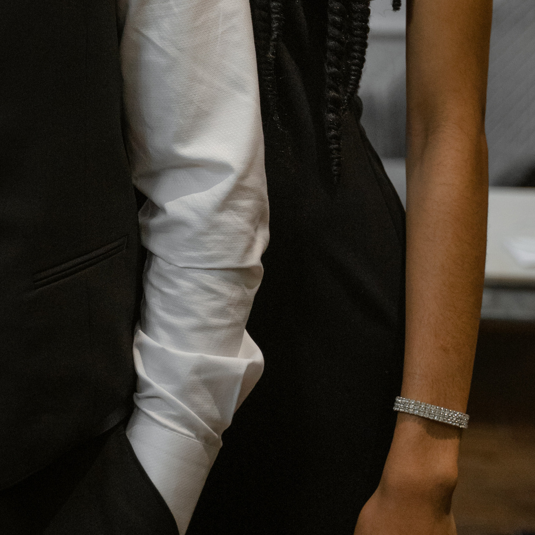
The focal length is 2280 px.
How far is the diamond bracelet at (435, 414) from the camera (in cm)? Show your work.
Opposite edges: (393, 402), (469, 422)
Physical size ≈ 6.3 cm
Size in the image = √((469 − 393)² + (422 − 402)²) = 79 px
Depth = focal length × physical size ÷ size in the image = 2280 × 6.3 ÷ 79 = 181.8 cm
